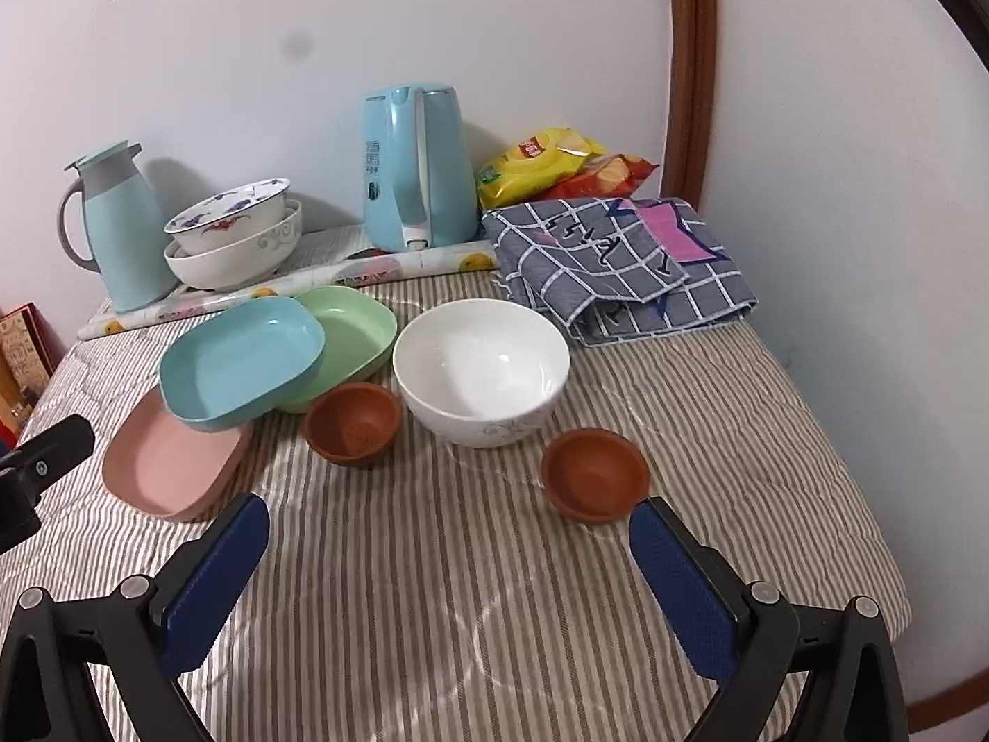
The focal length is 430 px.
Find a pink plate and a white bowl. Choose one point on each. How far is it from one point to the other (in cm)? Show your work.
Pink plate: at (168, 468), depth ≈ 30.3 cm
White bowl: at (480, 368), depth ≈ 33.9 cm
Offset across the image ≈ 27.9 cm
Depth offset = 33.9 - 30.3 = 3.6 cm
Distance = √(offset across the image² + depth offset²) = √(27.9² + 3.6²) = 28.1 cm
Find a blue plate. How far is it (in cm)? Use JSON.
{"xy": [237, 364], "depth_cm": 34.4}
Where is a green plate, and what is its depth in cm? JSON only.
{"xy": [361, 330], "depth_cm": 41.0}
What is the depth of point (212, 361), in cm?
34.7
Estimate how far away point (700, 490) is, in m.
0.264
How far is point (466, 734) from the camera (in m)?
0.170
